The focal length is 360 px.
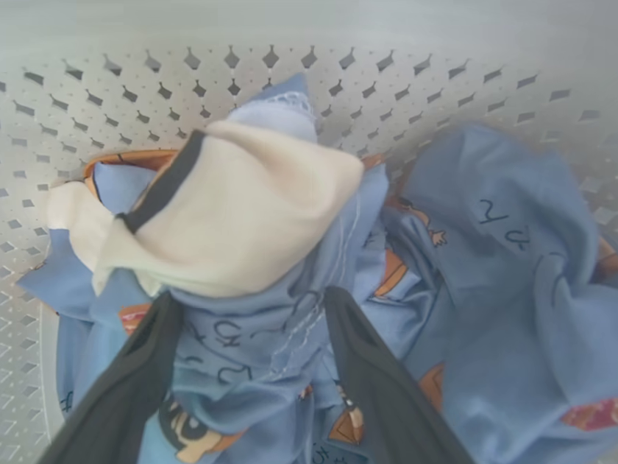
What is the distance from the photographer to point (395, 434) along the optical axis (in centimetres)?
6.7

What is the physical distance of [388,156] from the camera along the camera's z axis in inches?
6.63

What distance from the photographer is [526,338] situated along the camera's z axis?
12.0cm

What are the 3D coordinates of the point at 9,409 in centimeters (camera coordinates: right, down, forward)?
(-15.1, 9.1, 16.0)

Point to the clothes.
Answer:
(243, 339)

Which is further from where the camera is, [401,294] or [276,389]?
[401,294]

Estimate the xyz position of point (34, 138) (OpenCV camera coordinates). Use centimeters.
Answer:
(-10.7, -3.7, 12.7)

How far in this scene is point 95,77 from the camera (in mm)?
109

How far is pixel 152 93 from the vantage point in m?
0.12

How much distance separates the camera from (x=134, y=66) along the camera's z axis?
0.11 meters

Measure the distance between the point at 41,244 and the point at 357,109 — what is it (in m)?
0.17

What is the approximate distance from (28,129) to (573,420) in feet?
0.68

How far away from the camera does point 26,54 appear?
0.10 metres

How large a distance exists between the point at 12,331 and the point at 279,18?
7.55 inches

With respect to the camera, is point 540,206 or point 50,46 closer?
point 50,46

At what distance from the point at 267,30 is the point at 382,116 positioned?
0.194 feet

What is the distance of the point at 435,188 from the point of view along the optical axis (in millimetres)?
150

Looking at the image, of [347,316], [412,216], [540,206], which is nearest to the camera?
[347,316]
